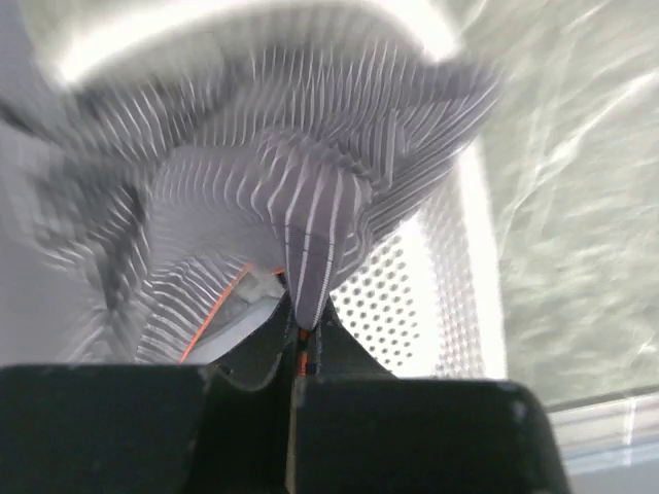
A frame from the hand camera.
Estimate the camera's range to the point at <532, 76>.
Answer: 12.2 inches
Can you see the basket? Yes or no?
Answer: yes
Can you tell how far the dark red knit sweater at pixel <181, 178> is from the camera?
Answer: I can't spot any dark red knit sweater.
